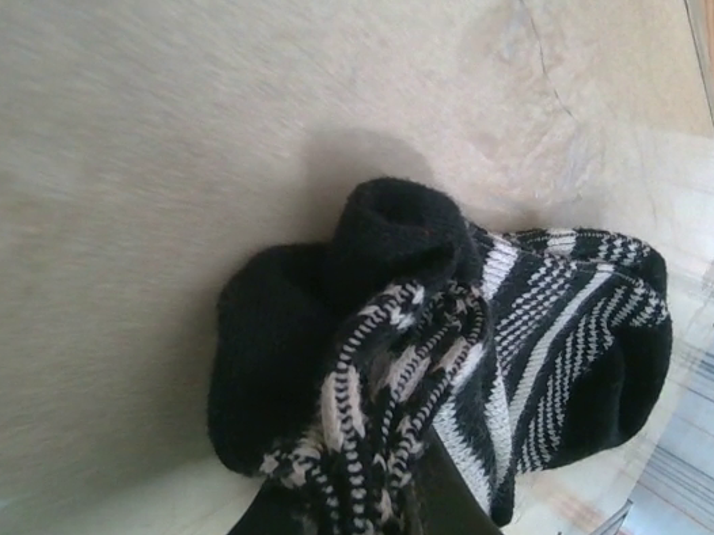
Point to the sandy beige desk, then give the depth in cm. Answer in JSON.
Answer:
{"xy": [126, 125], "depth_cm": 6.0}

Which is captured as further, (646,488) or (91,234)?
(646,488)

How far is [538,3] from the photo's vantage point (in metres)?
0.104

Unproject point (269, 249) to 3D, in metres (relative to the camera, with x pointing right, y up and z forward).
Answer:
(-0.014, 0.003, 0.082)

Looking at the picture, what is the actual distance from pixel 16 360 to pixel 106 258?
1.6 cm

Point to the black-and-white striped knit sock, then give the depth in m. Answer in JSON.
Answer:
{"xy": [520, 329], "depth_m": 0.130}

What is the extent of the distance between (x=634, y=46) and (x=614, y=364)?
3.51 inches

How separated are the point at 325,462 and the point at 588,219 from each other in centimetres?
13.6

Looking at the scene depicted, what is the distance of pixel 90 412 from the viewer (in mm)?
73

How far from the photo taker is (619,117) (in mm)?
155

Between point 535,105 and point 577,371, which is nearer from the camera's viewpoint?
point 535,105

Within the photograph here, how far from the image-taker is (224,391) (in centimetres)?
7.7

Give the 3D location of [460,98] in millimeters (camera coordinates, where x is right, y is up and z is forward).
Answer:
(20, 32, 100)

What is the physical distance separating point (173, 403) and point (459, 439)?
50mm

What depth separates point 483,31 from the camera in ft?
0.316

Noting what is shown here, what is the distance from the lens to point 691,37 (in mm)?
169

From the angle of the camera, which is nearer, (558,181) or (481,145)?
(481,145)

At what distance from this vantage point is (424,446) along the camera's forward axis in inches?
2.75

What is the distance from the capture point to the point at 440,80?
9.4 cm
